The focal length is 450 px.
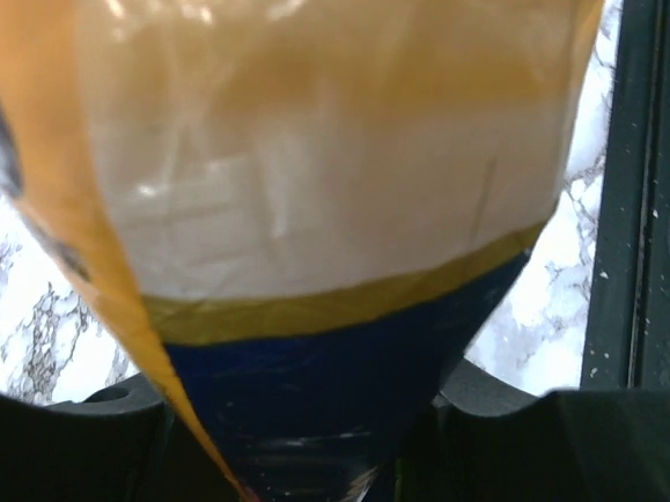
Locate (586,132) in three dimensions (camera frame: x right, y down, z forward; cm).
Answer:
(19.8, -9.4, 35.1)

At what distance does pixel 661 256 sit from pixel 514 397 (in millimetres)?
326

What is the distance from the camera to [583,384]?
30.8 centimetres

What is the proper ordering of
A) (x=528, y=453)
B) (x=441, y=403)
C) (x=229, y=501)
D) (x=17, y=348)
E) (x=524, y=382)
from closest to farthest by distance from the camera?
(x=528, y=453)
(x=441, y=403)
(x=229, y=501)
(x=524, y=382)
(x=17, y=348)

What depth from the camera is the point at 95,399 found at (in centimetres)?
7.8

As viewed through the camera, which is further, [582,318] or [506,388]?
[582,318]

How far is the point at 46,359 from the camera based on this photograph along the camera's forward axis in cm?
36.0

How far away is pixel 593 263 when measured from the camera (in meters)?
0.325

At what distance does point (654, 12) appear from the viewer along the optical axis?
379 mm

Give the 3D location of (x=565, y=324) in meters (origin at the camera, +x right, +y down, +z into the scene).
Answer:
(0.164, 0.052, 0.316)

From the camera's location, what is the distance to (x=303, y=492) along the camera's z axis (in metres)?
0.063

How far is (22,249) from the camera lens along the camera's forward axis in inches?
15.34

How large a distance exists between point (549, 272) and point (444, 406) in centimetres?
29.4

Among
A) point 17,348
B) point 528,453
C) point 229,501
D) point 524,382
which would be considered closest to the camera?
point 528,453

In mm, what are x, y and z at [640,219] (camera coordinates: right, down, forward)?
(232, -24, 336)

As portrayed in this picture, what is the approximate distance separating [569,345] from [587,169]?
13.6 cm

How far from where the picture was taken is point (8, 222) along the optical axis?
0.398 m

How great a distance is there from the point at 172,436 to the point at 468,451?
0.148 ft

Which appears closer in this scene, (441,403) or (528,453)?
(528,453)

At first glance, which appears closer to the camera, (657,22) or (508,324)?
(508,324)

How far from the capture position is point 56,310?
0.370 metres

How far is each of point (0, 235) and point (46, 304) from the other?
8.3cm

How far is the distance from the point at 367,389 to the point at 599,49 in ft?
1.402
